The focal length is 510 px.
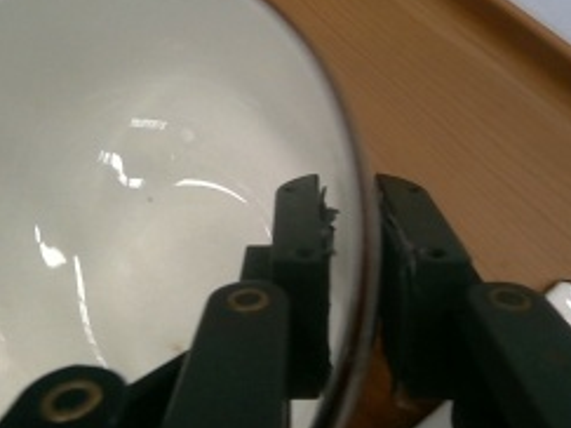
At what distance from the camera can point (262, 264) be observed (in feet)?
0.29

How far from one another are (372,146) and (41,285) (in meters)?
0.11

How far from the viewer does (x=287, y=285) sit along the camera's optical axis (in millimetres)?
74

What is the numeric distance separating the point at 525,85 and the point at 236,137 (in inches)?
3.07

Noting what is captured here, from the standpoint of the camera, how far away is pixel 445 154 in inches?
5.23

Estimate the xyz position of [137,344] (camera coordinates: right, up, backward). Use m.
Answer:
(-0.042, -0.037, -0.150)

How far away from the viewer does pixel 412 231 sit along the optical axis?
0.267 feet

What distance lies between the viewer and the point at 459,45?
0.14 metres

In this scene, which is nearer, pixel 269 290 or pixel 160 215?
pixel 269 290

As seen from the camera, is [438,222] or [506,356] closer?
[506,356]

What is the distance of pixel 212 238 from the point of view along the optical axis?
14.9 centimetres

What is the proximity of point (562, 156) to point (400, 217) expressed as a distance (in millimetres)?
64

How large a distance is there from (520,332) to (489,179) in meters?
0.07

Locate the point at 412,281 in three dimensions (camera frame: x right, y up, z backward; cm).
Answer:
(1.8, -1.0, -7.4)

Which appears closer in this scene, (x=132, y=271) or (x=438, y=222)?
(x=438, y=222)

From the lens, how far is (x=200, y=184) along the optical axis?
0.15 m

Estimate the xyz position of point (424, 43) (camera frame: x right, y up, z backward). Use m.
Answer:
(0.039, 0.048, -0.141)

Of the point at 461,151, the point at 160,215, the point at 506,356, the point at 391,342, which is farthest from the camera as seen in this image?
the point at 160,215

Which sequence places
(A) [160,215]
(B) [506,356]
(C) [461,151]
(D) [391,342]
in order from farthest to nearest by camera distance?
(A) [160,215]
(C) [461,151]
(D) [391,342]
(B) [506,356]

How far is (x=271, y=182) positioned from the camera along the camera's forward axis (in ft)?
0.47

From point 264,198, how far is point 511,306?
8.7 cm

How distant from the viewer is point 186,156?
0.15 metres
